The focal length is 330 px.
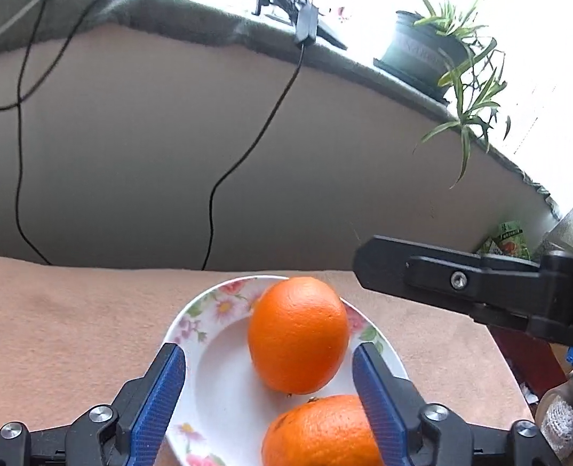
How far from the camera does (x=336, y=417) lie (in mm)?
136

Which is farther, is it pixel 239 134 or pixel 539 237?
pixel 539 237

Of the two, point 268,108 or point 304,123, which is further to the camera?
point 304,123

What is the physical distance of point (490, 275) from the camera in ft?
0.252

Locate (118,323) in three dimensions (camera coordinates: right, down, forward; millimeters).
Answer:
(-116, 61, 199)

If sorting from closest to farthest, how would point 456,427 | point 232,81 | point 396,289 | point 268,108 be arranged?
point 456,427
point 396,289
point 232,81
point 268,108

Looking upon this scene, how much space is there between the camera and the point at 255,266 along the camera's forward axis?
0.496m

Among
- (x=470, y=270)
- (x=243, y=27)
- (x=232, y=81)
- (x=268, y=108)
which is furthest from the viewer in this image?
(x=268, y=108)

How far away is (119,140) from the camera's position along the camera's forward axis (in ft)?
0.963

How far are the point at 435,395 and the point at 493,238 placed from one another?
2.047ft

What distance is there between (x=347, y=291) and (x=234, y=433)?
0.189m

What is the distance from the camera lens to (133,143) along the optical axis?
30.2 centimetres

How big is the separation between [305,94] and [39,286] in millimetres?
318

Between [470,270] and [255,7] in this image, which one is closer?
[470,270]

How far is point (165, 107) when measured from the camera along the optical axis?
11.54 inches

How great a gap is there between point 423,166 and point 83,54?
0.480 metres

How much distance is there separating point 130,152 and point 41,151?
3.94 inches

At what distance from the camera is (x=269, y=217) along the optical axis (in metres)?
0.438

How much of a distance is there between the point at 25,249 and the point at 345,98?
44.0 centimetres

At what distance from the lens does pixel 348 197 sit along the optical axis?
469 mm

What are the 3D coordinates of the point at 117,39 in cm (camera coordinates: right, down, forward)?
(-14.9, -18.1, 23.1)

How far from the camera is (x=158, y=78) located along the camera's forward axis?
272 mm

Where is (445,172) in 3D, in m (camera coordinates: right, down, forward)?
(0.273, -0.108, 0.511)
